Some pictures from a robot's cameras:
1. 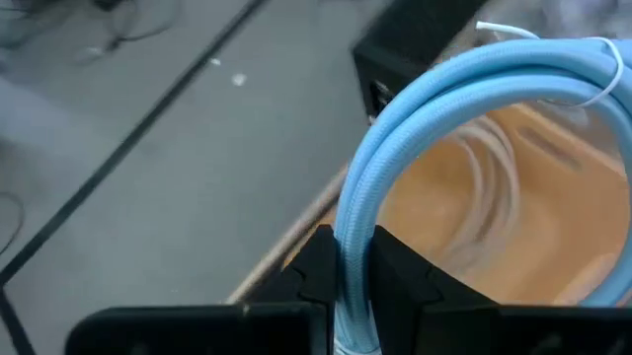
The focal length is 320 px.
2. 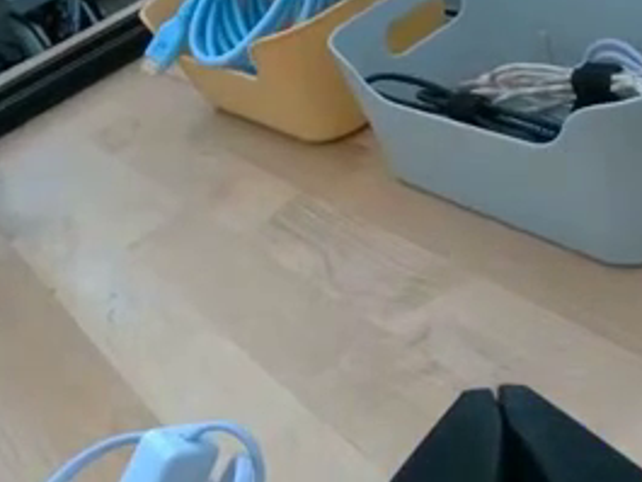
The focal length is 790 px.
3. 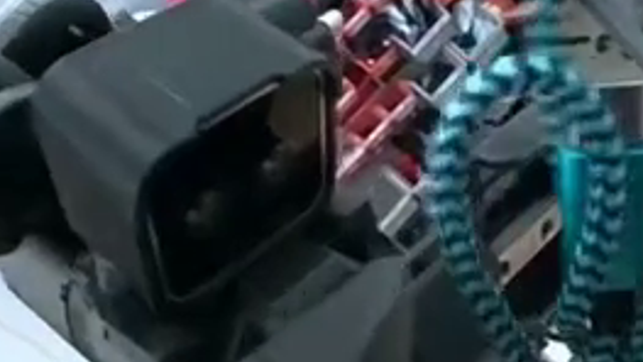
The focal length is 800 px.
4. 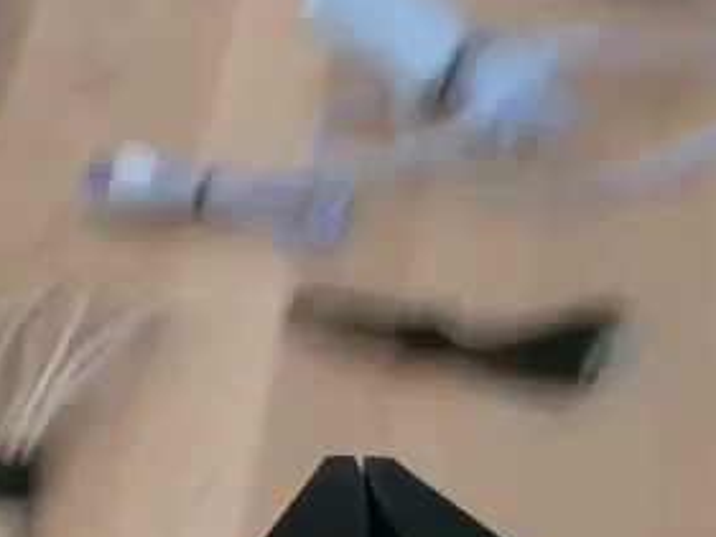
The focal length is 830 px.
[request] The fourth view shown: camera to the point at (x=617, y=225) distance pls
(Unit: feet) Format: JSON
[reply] {"value_ft": 1}
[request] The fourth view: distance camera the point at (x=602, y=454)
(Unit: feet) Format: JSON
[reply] {"value_ft": 1}
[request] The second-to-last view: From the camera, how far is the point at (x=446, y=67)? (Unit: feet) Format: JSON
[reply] {"value_ft": 7}
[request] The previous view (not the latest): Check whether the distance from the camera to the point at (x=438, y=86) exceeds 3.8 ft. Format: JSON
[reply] {"value": true}
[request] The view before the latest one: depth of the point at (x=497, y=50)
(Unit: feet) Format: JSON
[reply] {"value_ft": 7}
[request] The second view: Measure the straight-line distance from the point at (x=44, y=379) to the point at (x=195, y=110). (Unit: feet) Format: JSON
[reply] {"value_ft": 1}
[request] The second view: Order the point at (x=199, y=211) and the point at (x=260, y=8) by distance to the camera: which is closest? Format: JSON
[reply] {"value": "point at (x=199, y=211)"}
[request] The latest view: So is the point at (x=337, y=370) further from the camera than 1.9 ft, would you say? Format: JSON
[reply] {"value": false}
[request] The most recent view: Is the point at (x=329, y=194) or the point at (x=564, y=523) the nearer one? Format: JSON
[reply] {"value": "point at (x=564, y=523)"}
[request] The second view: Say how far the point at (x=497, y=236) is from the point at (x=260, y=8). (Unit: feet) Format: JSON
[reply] {"value_ft": 1}
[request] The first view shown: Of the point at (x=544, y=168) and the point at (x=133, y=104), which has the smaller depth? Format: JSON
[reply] {"value": "point at (x=544, y=168)"}
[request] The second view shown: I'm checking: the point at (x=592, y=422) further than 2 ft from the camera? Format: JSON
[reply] {"value": false}
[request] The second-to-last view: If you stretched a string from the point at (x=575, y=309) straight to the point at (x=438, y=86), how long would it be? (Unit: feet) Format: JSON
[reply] {"value_ft": 7}
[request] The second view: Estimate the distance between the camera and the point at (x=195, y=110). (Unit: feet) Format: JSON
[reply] {"value_ft": 2}
